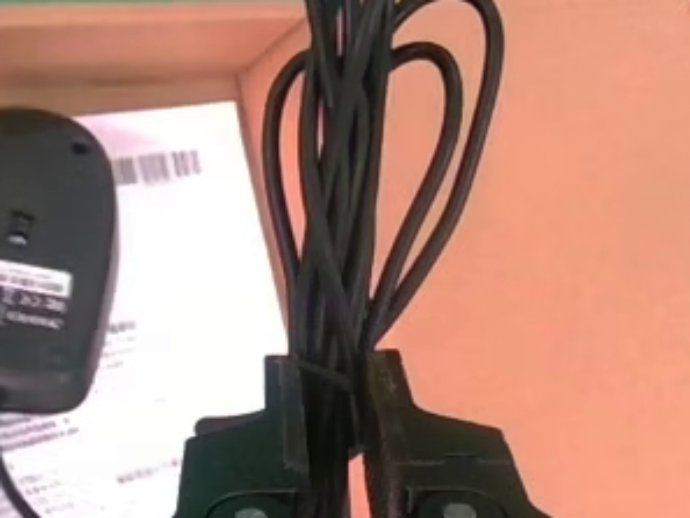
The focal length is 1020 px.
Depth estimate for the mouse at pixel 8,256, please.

About 29.9 centimeters.

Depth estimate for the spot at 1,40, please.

About 29.6 centimeters.

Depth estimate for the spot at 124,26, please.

About 31.4 centimeters.

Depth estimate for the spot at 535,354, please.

About 38.8 centimeters.

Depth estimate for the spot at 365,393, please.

About 14.6 centimeters.

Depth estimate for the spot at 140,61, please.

About 34.4 centimeters.

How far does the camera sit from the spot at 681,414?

About 41.8 centimeters.

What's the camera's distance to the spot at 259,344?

About 36.9 centimeters.

